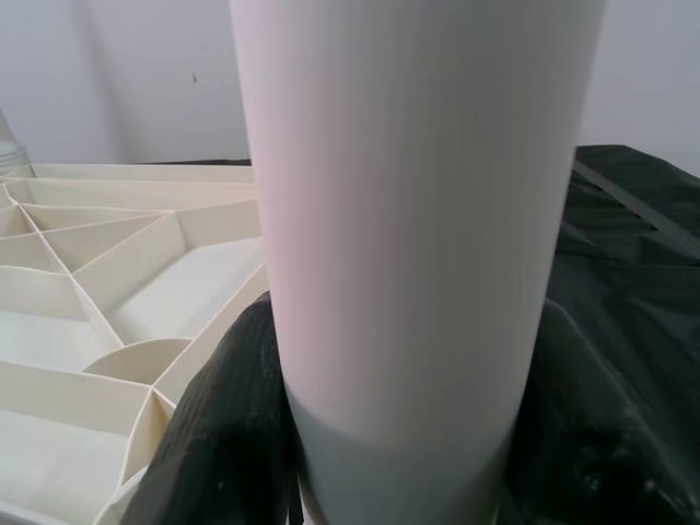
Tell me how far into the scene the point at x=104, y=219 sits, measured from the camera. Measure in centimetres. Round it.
The camera is 37 cm from the point at x=104, y=219.
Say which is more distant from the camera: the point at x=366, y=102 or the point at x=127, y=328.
The point at x=127, y=328 sits farther back.
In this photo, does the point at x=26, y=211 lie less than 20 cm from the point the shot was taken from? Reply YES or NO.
NO
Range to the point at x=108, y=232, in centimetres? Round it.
34 cm, roughly.
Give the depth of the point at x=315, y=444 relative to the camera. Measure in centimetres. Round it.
Approximately 6 cm.
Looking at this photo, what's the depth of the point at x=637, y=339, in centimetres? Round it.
23 cm or so.
